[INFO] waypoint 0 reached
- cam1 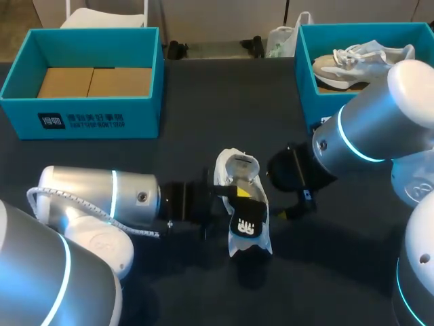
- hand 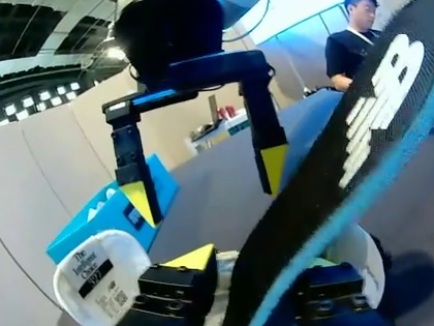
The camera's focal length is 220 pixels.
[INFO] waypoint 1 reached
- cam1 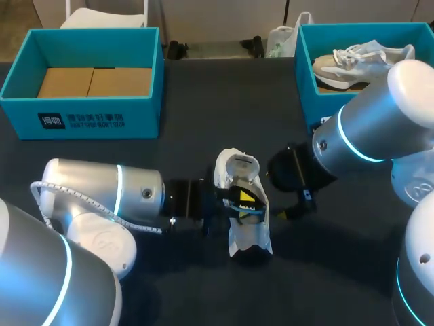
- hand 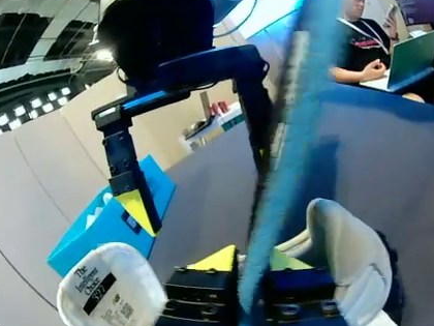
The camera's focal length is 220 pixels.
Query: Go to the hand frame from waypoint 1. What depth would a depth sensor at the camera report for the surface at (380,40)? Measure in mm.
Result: about 882 mm
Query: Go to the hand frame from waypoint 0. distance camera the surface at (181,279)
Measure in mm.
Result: about 78 mm
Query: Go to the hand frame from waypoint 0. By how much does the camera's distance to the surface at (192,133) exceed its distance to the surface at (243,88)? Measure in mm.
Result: about 1777 mm
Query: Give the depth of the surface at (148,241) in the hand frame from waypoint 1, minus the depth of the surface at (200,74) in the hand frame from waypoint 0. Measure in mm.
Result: 308 mm
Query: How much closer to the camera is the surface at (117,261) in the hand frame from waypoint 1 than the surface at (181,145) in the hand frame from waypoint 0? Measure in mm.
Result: 2534 mm
